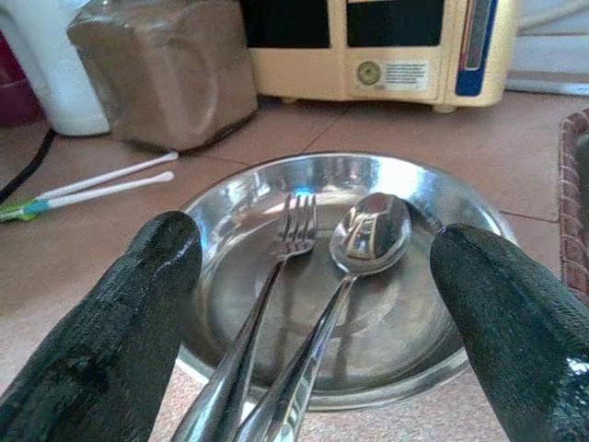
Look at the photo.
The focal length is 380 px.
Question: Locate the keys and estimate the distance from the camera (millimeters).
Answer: keys not found

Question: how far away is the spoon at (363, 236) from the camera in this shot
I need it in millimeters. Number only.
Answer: 197

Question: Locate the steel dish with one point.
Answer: (229, 198)

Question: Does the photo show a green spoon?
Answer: no

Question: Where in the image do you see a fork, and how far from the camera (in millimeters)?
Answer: (277, 267), 195 millimetres

